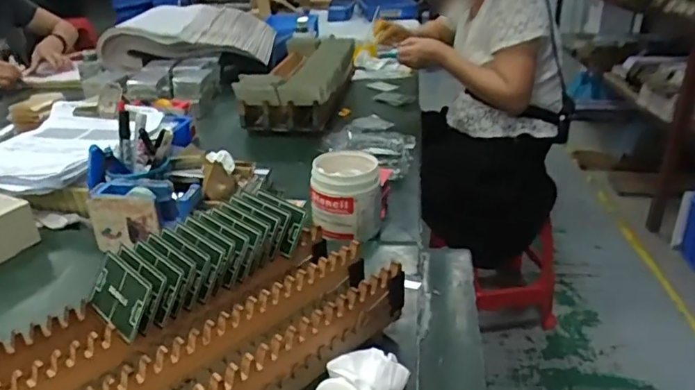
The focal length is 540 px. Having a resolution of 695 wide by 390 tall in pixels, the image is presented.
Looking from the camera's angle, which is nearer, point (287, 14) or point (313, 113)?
point (313, 113)

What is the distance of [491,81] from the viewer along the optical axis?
1.448m

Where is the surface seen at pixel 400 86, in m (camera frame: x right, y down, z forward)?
(0.137, -0.281, 1.391)

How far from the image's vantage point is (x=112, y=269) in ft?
1.548

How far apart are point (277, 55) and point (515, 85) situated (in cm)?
64.7

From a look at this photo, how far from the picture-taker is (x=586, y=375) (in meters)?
1.513

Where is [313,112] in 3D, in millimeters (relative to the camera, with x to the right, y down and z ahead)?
(-67, -164, 1070)

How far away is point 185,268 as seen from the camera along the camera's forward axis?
45.9cm

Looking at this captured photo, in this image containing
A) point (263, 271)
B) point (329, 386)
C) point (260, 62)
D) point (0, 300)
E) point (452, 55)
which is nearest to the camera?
point (329, 386)

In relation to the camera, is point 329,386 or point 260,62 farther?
point 260,62

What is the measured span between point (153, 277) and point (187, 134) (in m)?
0.632

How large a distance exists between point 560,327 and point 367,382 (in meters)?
1.425

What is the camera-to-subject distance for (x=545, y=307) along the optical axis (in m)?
1.609

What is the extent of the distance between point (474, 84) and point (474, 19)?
178mm

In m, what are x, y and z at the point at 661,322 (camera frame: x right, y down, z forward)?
(0.981, 0.399, 1.684)

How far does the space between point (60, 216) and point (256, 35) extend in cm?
81.9

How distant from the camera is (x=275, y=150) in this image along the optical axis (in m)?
1.143

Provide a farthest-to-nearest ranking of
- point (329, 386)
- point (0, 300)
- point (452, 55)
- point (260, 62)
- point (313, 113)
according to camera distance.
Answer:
point (260, 62), point (452, 55), point (313, 113), point (0, 300), point (329, 386)

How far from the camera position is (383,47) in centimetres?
146.6

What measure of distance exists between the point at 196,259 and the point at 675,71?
2291 millimetres

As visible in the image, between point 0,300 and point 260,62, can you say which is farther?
point 260,62

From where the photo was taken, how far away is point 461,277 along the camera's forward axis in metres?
0.639

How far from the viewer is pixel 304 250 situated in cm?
56.5
